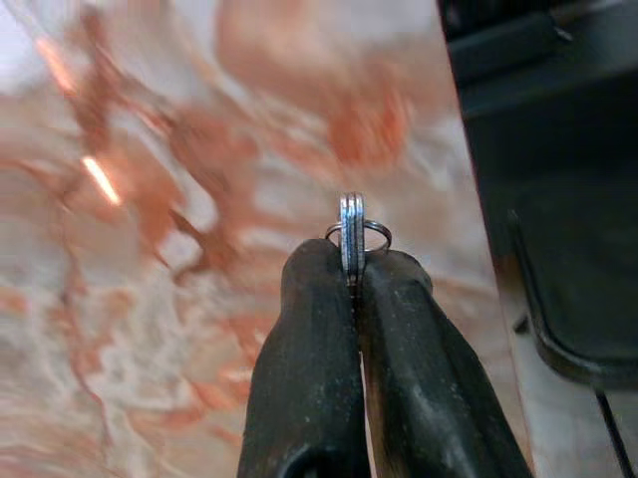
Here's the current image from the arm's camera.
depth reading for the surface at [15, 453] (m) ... 0.411
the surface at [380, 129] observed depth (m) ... 0.192
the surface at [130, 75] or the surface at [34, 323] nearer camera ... surface at [130, 75]
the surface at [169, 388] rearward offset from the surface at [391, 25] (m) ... 0.150
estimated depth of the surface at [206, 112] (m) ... 0.196
